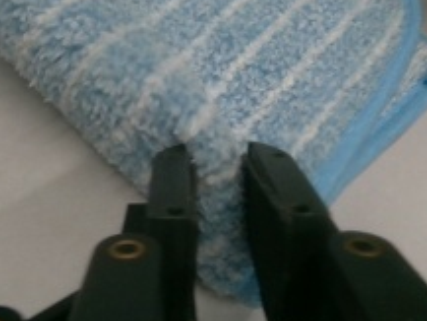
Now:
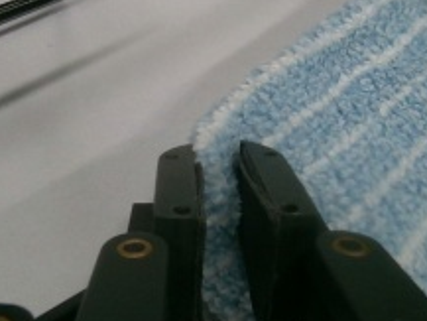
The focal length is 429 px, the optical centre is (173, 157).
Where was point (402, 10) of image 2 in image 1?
out of view
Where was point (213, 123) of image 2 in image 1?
moved
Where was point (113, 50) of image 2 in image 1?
out of view
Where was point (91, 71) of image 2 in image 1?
out of view
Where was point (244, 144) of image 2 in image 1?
on the gripper
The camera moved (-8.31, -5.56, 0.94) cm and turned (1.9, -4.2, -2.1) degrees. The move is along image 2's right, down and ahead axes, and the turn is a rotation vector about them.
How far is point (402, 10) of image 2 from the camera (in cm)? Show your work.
Match in image 1: out of view, so can't triangulate
Depth ≈ 12.2 cm
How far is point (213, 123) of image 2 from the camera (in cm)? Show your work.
Match in image 1: it moved, so can't triangulate
Depth ≈ 9.5 cm
